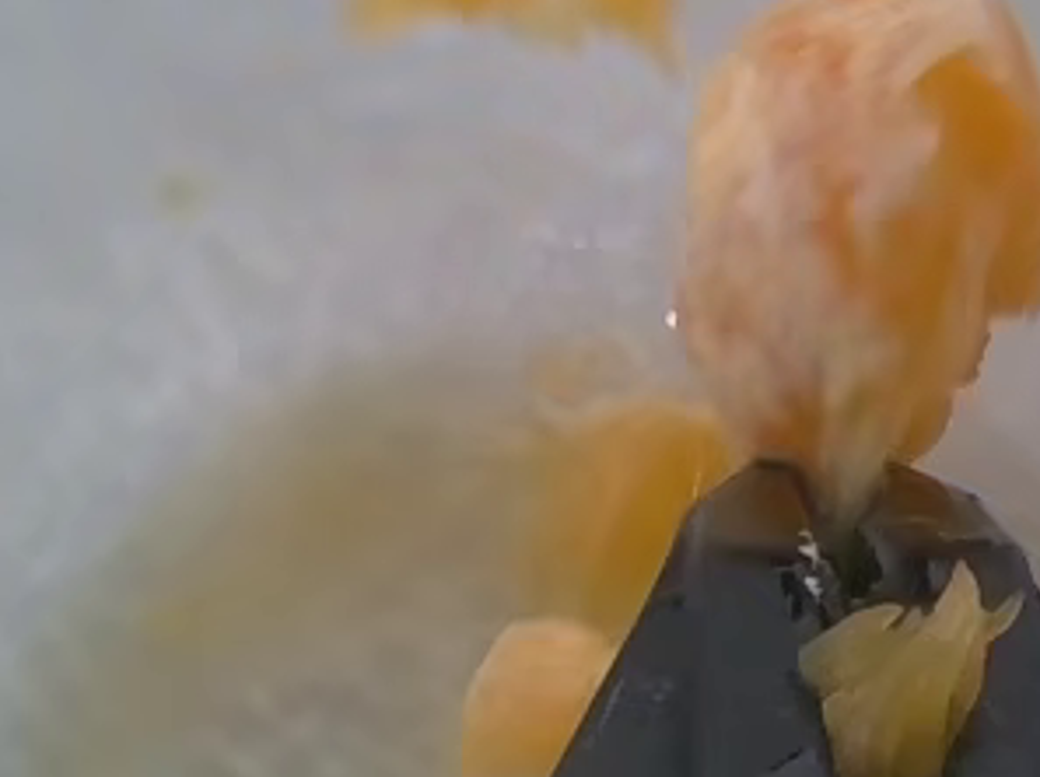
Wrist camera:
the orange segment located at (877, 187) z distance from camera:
8.7 centimetres
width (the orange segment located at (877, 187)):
3.3 centimetres
